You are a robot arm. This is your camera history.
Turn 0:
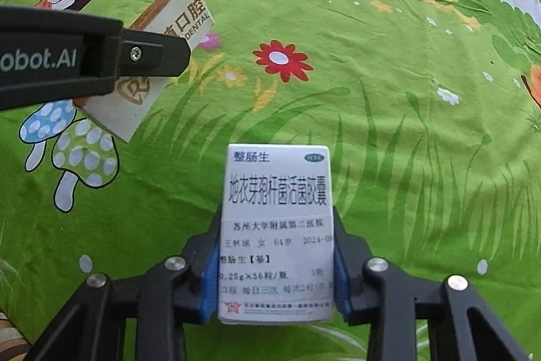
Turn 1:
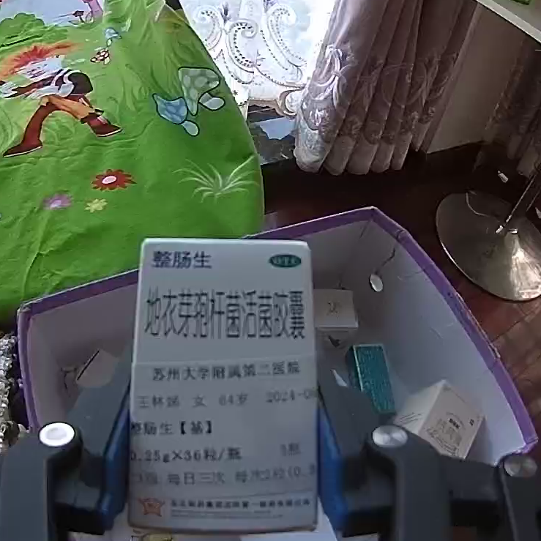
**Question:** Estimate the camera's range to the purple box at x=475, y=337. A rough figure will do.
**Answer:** ~30 cm

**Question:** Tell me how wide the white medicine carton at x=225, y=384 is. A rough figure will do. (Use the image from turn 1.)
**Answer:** ~4 cm

